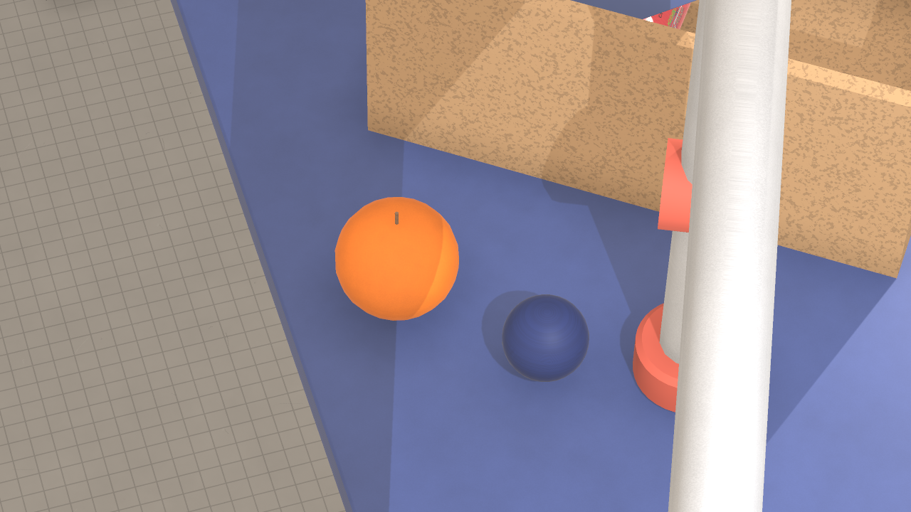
Input: Point (452,504) is how far from the ball located at (545,338)? [meters]
Output: 0.12 meters.
Input: distance from camera to the ball located at (545,338)? [meters]
Output: 1.81 meters.
Input: Give me the depth of point (452,504). [meters]
Output: 1.80 meters.
Input: What depth does the camera see point (858,156) at? [meters]
Output: 1.83 meters.
Input: Determine whether point (759,331) or point (778,323) is closer to the camera.
Output: Point (759,331).
Input: Estimate how far from the lens point (858,62) is. [meters]
Output: 2.03 meters.
Input: Point (888,181) is how far from the camera? [meters]
Output: 1.84 meters.
